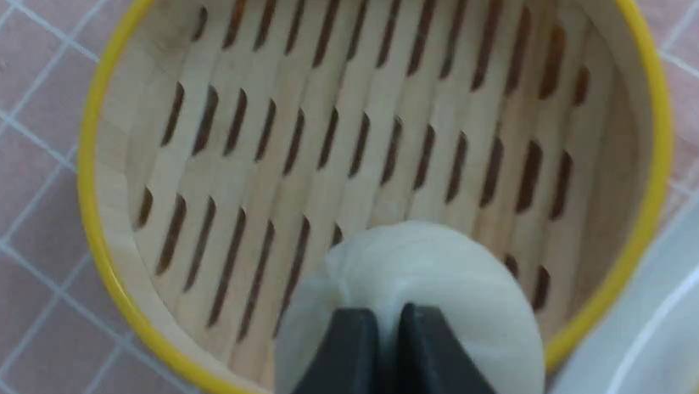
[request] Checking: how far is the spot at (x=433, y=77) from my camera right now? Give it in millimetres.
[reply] Close to 319mm.
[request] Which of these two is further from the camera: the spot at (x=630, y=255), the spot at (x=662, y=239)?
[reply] That would be the spot at (x=662, y=239).
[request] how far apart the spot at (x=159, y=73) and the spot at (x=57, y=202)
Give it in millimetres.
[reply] Straight line: 83mm.
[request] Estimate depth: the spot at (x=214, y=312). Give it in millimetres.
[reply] It's roughly 317mm from the lens.
